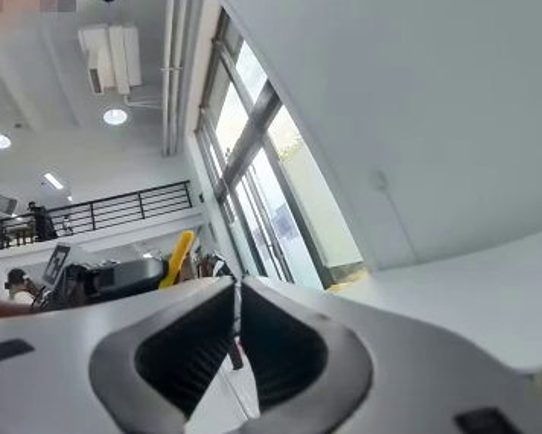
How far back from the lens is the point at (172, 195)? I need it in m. 5.546 m
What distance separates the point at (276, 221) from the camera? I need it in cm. 314.7 cm
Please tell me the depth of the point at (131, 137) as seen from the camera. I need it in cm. 535.5 cm
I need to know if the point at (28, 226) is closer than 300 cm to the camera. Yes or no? no
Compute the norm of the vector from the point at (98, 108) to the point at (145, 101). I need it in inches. 51.2 in
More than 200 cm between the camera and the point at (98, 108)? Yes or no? yes
